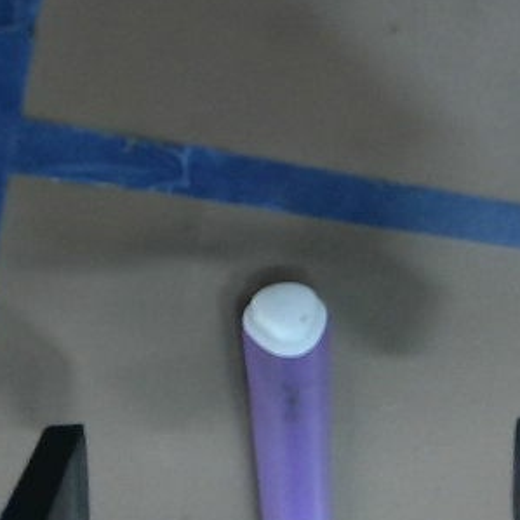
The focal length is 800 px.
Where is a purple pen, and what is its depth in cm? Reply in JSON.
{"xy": [293, 435], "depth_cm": 17.1}
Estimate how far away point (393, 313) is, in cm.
16.9
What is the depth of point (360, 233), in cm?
15.7
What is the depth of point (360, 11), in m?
0.133
